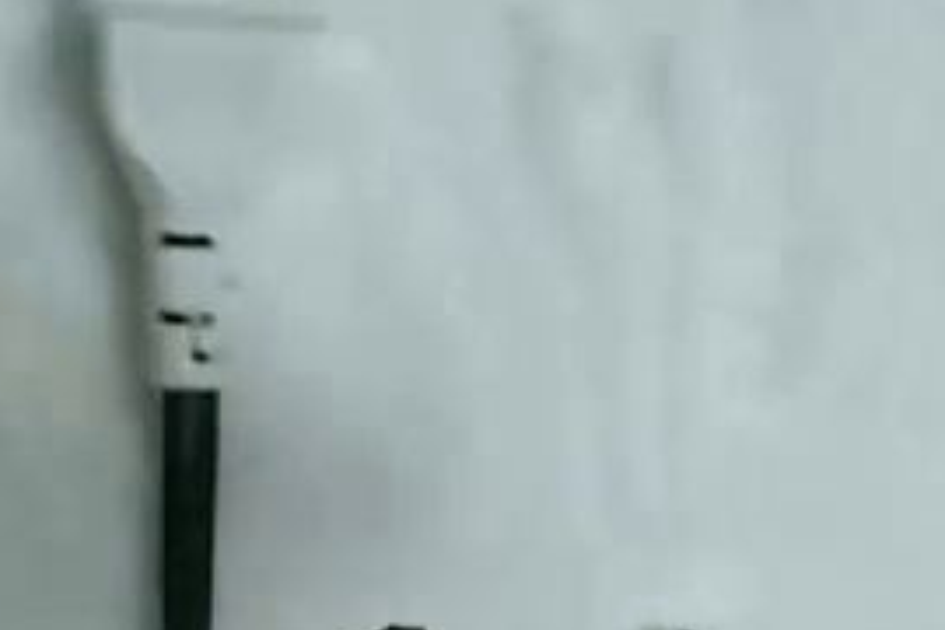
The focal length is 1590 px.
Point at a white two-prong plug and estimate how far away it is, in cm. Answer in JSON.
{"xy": [201, 8], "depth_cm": 15.5}
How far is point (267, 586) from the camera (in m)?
0.159
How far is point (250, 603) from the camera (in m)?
0.159
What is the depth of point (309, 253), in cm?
15.8
